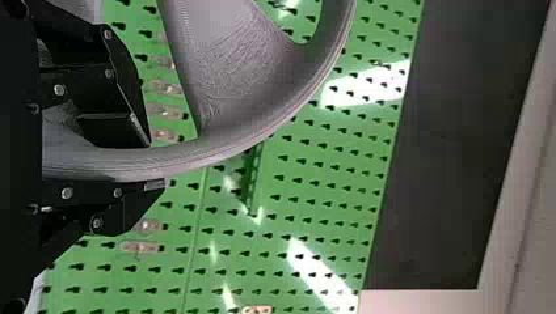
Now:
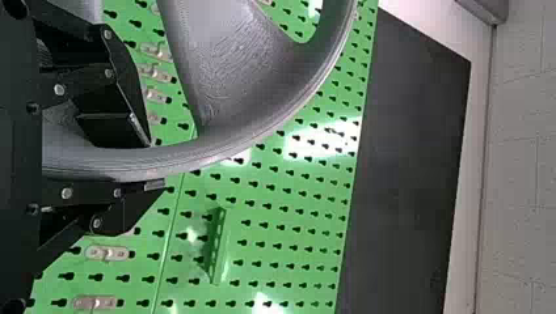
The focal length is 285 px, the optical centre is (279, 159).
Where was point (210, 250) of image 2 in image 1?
[247, 183]
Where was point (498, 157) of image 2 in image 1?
out of view
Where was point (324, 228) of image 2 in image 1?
[364, 168]
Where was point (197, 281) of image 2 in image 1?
[235, 212]
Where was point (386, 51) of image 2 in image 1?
out of view
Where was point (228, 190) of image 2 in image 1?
hidden
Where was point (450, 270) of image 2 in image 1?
[497, 220]
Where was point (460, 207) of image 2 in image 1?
[517, 155]
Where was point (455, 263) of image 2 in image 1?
[503, 214]
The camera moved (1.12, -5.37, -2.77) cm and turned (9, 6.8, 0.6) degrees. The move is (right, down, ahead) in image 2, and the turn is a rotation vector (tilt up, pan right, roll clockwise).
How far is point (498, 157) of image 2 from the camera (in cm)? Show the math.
Same point in image 1: out of view, so can't triangulate
Depth by eye ≈ 129.5 cm
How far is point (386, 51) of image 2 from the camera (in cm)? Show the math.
Same point in image 1: out of view, so can't triangulate
Depth by eye ≈ 103.6 cm
